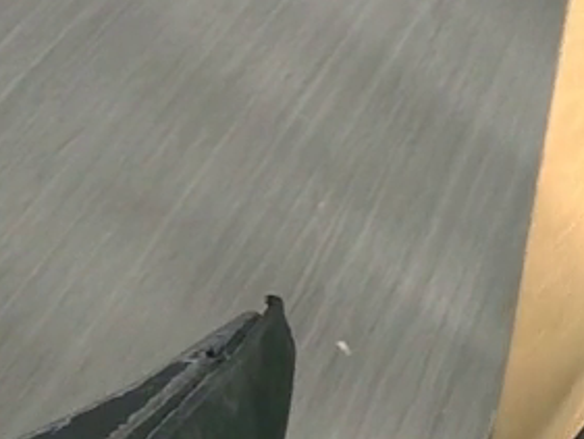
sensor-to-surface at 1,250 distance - 402 millimetres.
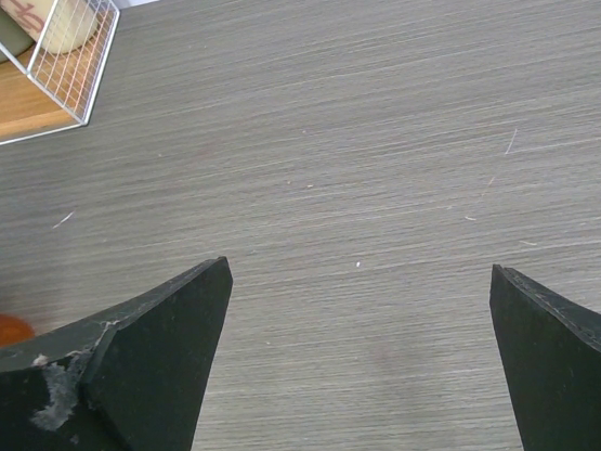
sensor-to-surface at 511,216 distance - 348 millimetres.
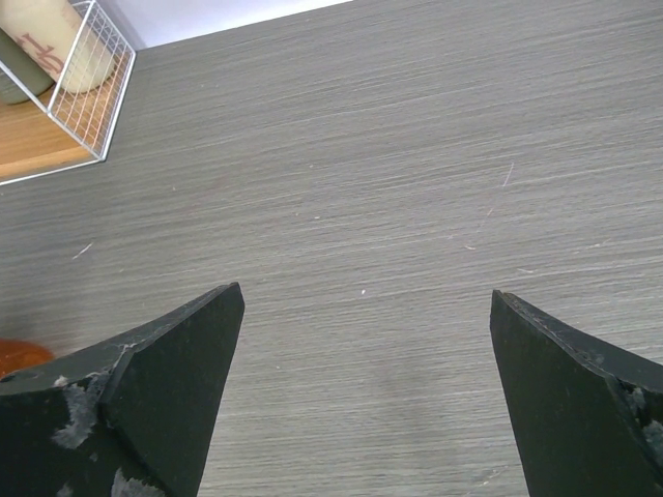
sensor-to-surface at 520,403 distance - 115 millimetres.
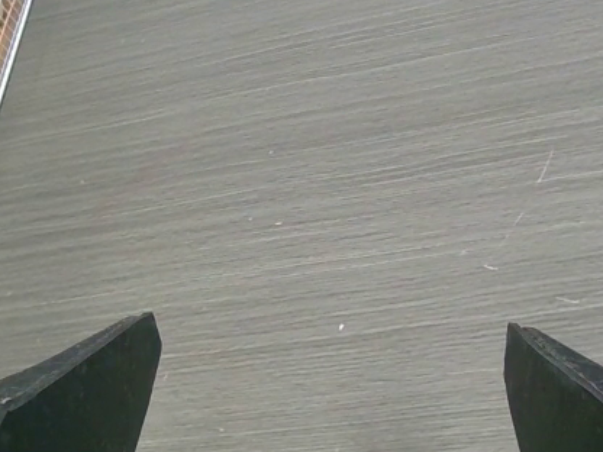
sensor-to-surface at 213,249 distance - 434 millimetres.
